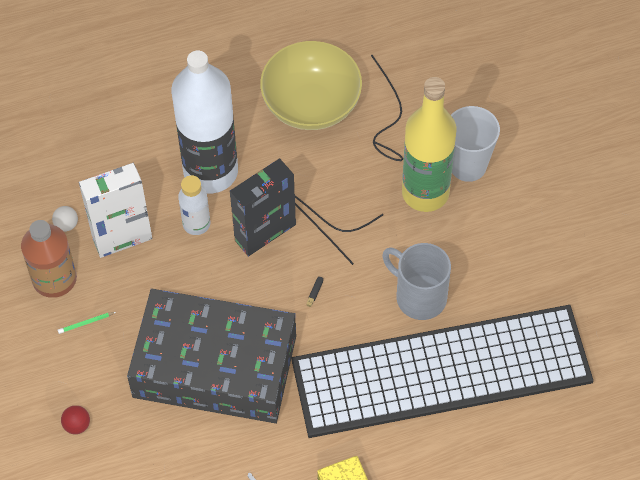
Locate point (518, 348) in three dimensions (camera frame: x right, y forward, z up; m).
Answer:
(0.298, 2.686, -0.163)

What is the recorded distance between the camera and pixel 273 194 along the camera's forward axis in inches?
105.50

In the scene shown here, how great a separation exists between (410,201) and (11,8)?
768 millimetres

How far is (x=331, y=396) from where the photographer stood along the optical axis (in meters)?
2.654

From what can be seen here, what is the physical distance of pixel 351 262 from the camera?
277.4 cm

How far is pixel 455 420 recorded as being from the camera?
8.692ft

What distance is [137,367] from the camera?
8.550 ft

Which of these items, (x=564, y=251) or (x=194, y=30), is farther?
(x=194, y=30)

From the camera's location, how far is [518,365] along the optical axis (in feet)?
8.780

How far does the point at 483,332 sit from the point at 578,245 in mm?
221

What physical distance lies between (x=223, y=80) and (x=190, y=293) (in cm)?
34.2

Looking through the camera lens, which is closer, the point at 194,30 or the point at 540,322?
the point at 540,322

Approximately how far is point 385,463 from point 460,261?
0.356 metres

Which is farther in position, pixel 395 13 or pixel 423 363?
pixel 395 13

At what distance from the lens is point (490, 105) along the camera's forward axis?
291.5 centimetres

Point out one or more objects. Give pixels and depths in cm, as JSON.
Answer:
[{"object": "box", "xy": [116, 209], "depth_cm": 268.3}, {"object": "ball", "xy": [75, 419], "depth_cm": 261.1}]

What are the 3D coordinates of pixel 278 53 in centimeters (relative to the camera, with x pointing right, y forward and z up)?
(-6.7, 290.2, 30.3)

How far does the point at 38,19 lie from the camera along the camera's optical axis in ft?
9.859
